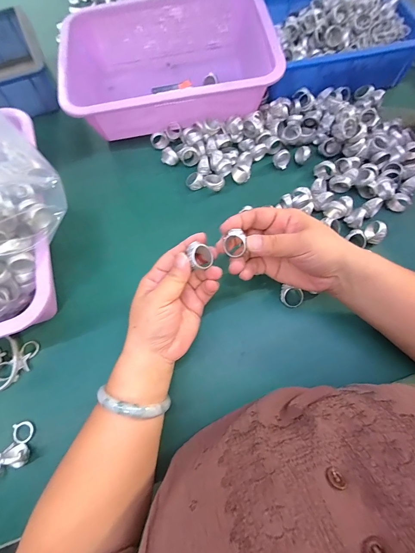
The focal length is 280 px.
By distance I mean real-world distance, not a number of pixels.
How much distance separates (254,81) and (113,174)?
0.774 ft

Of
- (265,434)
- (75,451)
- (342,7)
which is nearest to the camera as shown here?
(265,434)

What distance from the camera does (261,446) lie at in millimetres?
201

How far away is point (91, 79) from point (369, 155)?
45.8 cm

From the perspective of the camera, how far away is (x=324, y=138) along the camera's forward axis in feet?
1.33

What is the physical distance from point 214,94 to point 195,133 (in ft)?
0.18

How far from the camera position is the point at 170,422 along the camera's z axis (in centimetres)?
28.4

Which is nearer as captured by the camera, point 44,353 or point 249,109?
point 44,353

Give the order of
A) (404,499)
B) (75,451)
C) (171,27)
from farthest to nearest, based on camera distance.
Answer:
1. (171,27)
2. (75,451)
3. (404,499)

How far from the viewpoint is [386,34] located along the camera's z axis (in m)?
0.41

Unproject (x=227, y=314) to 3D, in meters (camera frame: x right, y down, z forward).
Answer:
(0.024, 0.045, 0.331)

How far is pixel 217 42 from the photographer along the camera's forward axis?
1.548 ft

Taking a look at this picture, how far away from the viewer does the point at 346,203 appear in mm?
361

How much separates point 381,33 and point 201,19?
290mm

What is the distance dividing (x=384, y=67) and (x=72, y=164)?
19.50 inches

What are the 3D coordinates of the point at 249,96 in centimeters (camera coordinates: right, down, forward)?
(5.8, -25.4, 38.8)

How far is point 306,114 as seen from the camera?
1.377 feet

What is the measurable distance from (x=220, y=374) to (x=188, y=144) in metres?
0.33

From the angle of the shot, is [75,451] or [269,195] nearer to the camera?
[75,451]

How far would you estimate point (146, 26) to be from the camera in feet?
1.59

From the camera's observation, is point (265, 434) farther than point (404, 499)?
Yes

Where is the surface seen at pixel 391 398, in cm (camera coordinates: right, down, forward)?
(14.0, 9.3, 21.1)

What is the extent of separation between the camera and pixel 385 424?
0.19 metres
